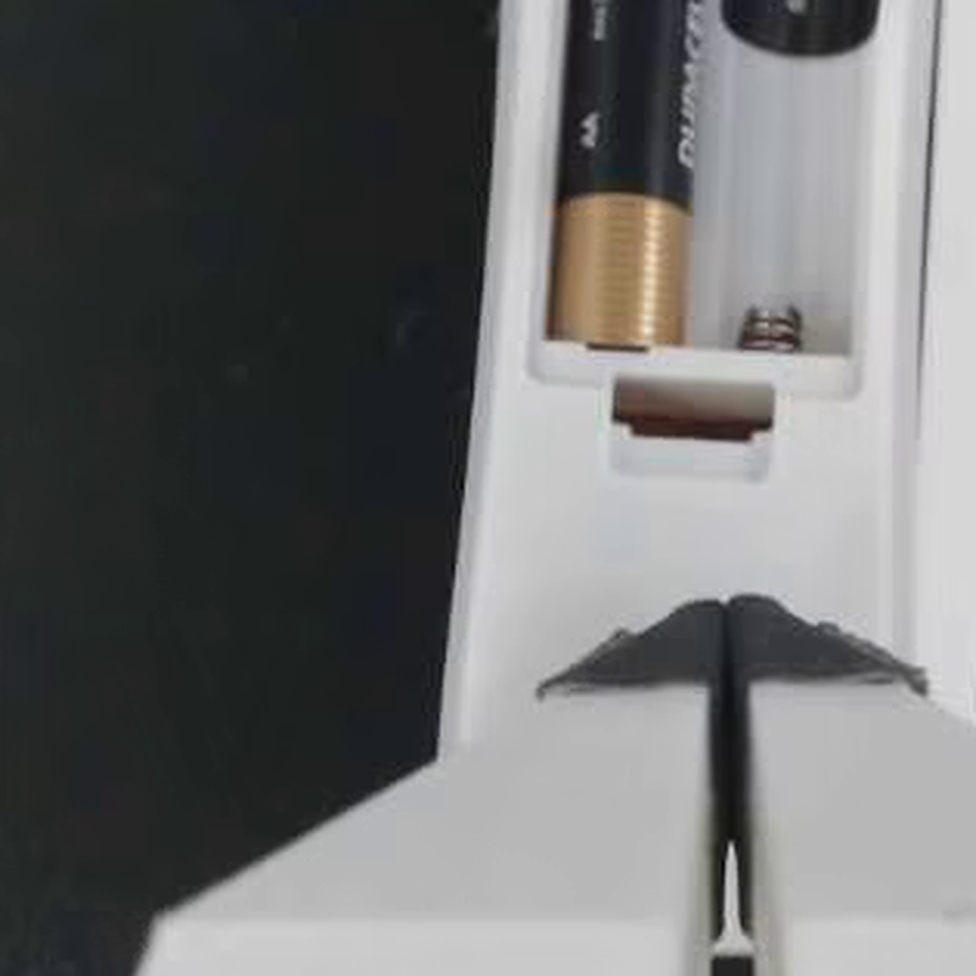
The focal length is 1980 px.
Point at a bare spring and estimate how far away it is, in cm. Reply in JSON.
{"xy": [769, 320], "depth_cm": 19.5}
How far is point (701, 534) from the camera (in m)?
0.188
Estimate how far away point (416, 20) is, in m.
0.229
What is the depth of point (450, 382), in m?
0.222
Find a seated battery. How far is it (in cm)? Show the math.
Location: (636, 128)
Endpoints: (563, 111), (696, 118)
Apparent size = sqrt((696 - 563)^2 + (118 - 111)^2) = 133 px
Real size ≈ 1.3 cm
Distance = focal length * real size / apparent size = 1980 * 1.3 / 133 = 19.4 cm
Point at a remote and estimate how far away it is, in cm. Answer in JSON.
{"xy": [968, 289], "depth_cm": 21.1}
